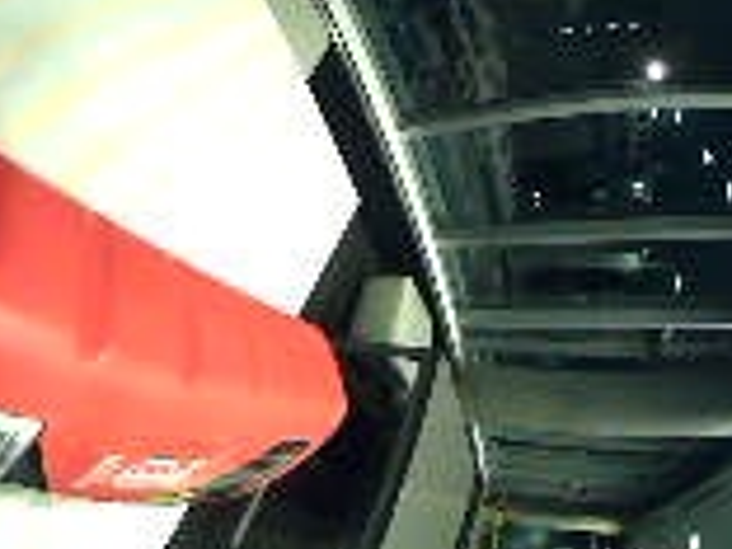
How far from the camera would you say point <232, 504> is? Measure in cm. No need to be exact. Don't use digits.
one hundred sixteen centimetres
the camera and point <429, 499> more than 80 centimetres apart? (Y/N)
Y
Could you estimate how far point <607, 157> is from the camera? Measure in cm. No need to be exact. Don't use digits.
three hundred forty-two centimetres
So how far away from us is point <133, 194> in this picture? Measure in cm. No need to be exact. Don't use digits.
thirty centimetres
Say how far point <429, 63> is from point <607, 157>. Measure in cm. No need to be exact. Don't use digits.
two hundred twenty-six centimetres
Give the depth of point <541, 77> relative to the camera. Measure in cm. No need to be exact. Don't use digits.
three hundred five centimetres
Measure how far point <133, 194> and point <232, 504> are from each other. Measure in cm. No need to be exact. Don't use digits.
one hundred thirty-three centimetres
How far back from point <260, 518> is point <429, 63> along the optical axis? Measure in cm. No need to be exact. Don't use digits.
one hundred fifty-four centimetres
